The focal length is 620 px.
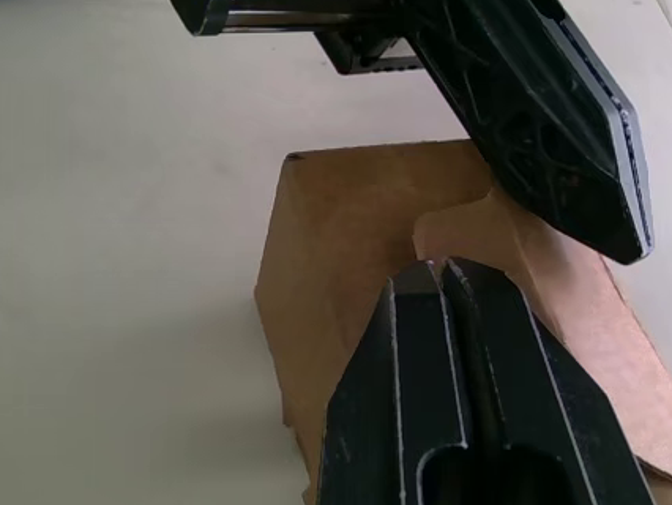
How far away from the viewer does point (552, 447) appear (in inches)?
2.31

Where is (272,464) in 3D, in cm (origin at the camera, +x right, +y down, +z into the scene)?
(-1.7, 5.5, 16.3)

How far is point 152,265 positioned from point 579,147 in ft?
0.410

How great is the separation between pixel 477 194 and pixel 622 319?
38 millimetres

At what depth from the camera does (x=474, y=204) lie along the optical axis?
0.126 m

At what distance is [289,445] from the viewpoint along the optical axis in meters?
0.167

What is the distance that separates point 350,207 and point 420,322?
0.186ft

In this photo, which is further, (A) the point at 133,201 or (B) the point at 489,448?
(A) the point at 133,201

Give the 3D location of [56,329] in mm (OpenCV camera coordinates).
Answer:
(-75, 20, 172)

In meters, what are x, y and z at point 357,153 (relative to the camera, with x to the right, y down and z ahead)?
(0.005, -0.021, 0.134)

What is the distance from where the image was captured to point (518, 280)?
0.379 ft

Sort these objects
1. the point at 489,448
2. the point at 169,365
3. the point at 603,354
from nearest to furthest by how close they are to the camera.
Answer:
the point at 489,448
the point at 603,354
the point at 169,365

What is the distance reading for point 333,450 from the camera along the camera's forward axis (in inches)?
2.43

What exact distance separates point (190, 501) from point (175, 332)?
1.79 inches

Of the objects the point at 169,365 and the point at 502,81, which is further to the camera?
the point at 169,365

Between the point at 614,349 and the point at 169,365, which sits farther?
the point at 169,365

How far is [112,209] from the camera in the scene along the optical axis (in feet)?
0.637

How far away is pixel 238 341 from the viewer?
0.179 m

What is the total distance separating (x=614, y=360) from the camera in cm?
10.7

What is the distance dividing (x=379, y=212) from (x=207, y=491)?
3.32 inches

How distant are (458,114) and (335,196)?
0.033 metres

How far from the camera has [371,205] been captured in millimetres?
128

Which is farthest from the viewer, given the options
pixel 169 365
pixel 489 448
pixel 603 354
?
pixel 169 365
